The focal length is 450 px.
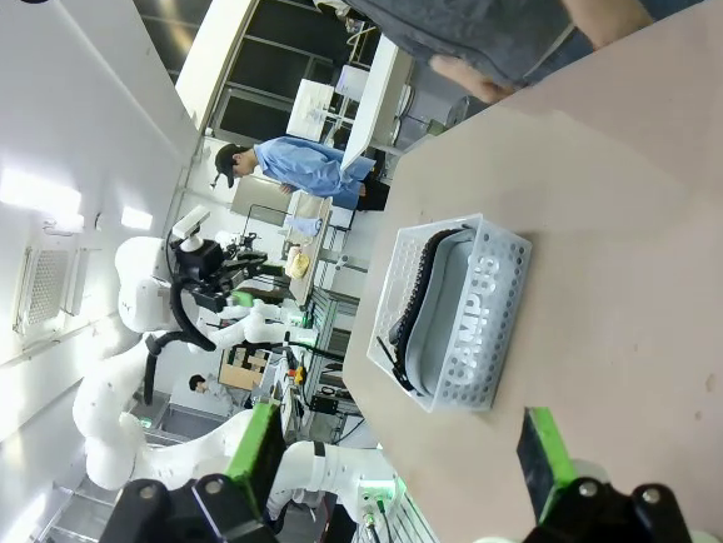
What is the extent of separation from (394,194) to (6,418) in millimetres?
2972

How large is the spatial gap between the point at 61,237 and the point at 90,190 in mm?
509

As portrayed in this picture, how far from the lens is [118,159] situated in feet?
10.962

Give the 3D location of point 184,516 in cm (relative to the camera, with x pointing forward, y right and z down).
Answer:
(8.9, -4.2, 5.7)

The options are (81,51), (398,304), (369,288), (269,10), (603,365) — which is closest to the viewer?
(603,365)

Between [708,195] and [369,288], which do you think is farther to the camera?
[369,288]

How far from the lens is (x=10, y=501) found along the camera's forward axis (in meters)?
2.294

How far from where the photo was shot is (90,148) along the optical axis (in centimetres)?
277.2

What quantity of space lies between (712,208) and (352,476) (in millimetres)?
888

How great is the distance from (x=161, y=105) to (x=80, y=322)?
2163 millimetres

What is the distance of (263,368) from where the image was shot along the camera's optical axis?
3.152 metres

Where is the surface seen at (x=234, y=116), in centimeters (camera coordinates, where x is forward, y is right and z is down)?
(578.1, -173.9, -210.9)

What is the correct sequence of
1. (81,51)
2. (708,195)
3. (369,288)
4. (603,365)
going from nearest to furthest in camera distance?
(708,195)
(603,365)
(369,288)
(81,51)

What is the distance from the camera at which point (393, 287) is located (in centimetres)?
71.2

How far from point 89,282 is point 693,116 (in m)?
4.053

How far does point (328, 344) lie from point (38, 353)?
2158mm

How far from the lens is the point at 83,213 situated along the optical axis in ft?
9.757

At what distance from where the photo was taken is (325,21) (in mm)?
5436

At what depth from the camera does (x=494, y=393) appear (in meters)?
0.463

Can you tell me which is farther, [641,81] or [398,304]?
[398,304]

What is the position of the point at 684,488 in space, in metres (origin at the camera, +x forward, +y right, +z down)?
(0.209, 0.203, 0.136)

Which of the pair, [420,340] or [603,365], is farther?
[420,340]

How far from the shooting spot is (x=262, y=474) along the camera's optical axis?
114 millimetres
